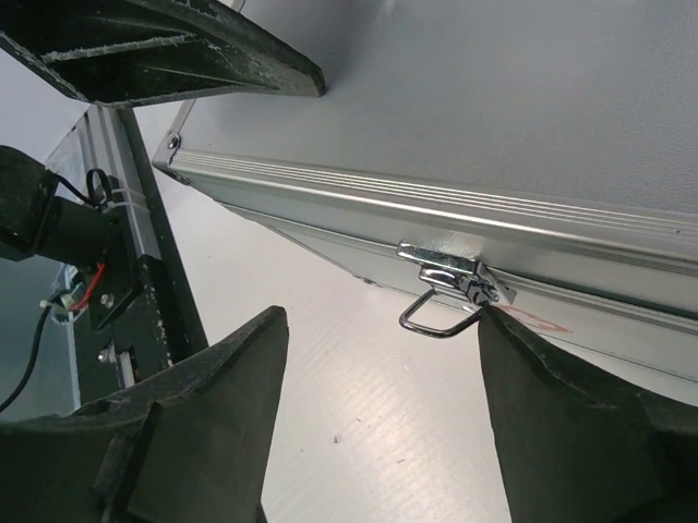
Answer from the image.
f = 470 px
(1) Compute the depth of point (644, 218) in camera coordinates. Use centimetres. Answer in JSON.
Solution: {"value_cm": 7.9}
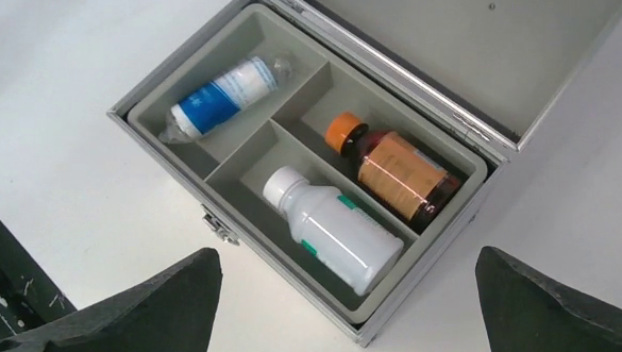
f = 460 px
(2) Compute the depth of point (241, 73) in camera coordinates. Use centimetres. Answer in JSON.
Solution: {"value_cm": 36.5}
